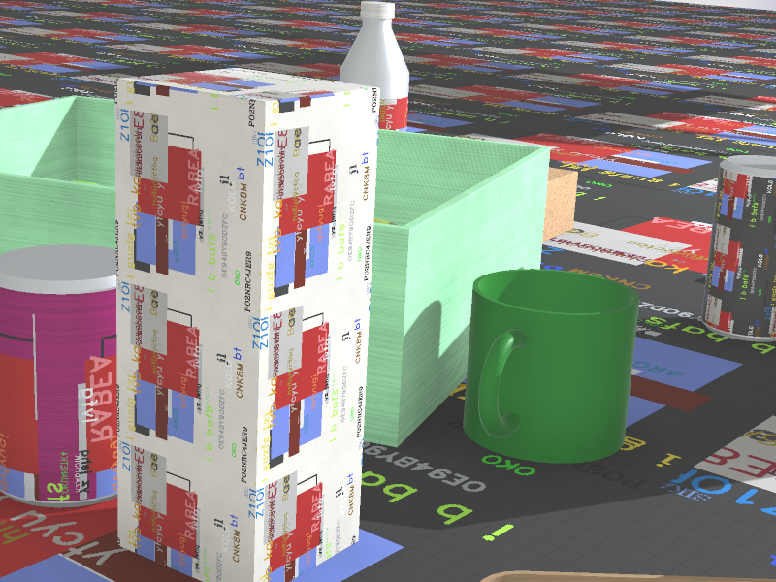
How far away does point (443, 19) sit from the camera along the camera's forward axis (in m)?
3.77

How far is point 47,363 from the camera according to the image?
23.03 inches

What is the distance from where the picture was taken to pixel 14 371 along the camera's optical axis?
1.935 feet

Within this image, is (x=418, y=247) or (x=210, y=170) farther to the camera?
(x=418, y=247)

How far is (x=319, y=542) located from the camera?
564 millimetres

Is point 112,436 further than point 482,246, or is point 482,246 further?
point 482,246

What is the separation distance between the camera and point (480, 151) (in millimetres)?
951

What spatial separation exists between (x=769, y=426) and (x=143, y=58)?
186.6 centimetres

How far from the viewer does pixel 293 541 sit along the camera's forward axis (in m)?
0.55

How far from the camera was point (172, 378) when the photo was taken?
0.53 m

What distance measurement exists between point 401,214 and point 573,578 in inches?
19.35

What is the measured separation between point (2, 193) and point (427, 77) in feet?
5.50

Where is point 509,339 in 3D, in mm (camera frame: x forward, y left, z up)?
(659, -62, -24)

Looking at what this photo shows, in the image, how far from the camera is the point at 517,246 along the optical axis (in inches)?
34.93

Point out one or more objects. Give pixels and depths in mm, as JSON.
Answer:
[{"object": "mug", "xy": [549, 365], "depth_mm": 675}]

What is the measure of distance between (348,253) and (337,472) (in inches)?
3.85

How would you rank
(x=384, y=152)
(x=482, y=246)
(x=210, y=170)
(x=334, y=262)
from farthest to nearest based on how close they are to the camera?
(x=384, y=152)
(x=482, y=246)
(x=334, y=262)
(x=210, y=170)

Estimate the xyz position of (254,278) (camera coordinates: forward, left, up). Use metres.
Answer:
(0.497, 0.051, 0.005)
